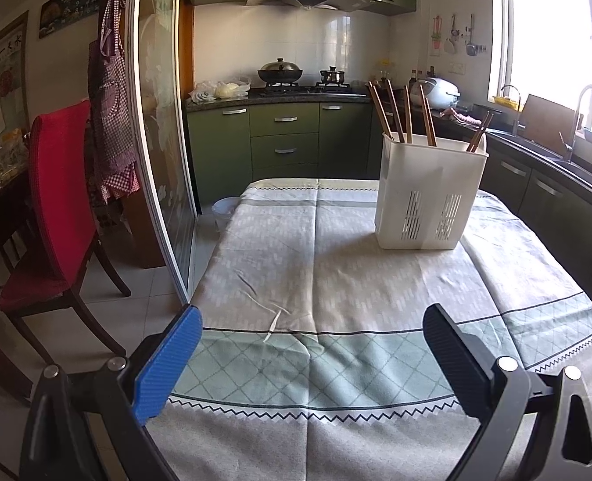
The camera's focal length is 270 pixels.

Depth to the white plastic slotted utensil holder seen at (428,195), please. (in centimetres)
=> 31.8 centimetres.
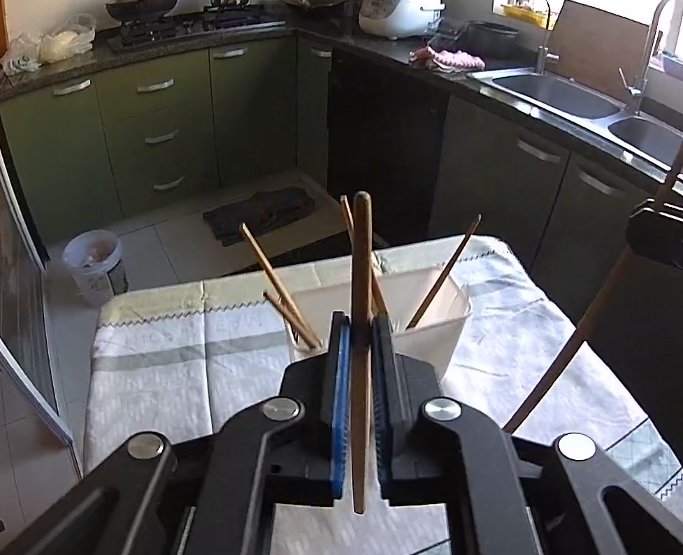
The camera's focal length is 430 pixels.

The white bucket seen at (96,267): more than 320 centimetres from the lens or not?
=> No.
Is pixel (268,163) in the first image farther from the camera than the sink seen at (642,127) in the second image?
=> Yes.
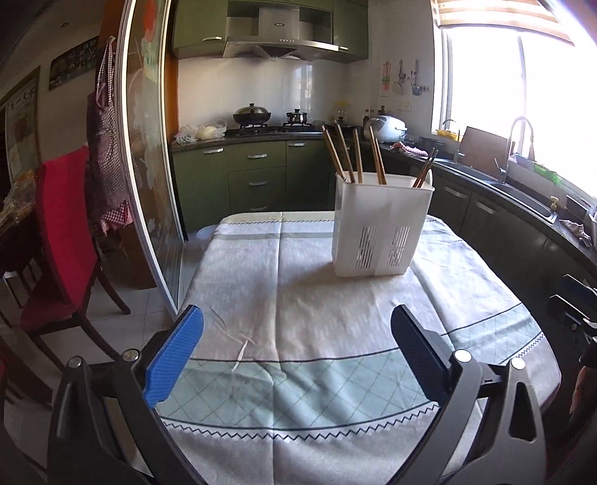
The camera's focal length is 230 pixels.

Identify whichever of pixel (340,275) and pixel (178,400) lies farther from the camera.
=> Pixel (340,275).
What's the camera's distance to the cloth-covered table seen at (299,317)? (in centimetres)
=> 29.5 centimetres.
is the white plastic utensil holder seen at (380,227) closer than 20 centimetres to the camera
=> No.
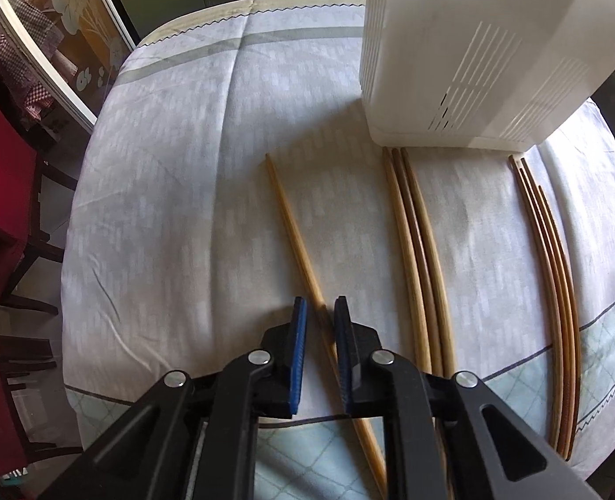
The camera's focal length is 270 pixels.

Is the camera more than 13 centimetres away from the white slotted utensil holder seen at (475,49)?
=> No.
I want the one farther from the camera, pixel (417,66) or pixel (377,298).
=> Pixel (377,298).
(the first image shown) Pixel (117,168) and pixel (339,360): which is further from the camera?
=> Pixel (117,168).
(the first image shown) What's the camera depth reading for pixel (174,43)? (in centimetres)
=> 109.6 centimetres.
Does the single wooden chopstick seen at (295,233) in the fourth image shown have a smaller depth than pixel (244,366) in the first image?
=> Yes.
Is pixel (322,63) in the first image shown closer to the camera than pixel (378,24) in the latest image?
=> No.
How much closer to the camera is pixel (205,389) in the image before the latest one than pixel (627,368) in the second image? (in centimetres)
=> 70.8 centimetres.
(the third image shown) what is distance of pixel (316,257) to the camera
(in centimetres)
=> 41.2 centimetres.
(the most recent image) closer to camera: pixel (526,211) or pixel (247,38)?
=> Pixel (526,211).
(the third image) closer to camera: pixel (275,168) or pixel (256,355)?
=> Pixel (256,355).
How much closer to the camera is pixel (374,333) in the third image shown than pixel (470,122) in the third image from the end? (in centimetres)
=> 80.7 centimetres.
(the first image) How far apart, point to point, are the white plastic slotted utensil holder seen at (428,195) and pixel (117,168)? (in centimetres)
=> 115.0 centimetres.
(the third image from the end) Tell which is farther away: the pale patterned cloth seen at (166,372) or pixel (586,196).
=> Pixel (586,196).
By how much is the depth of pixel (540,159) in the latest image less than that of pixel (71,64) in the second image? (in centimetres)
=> 109.0 centimetres.
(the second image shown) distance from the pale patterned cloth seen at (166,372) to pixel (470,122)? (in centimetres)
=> 98.1 centimetres.
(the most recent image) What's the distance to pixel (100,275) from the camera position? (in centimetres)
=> 14.1 centimetres.
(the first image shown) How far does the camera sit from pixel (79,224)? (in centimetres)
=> 80.5 centimetres.
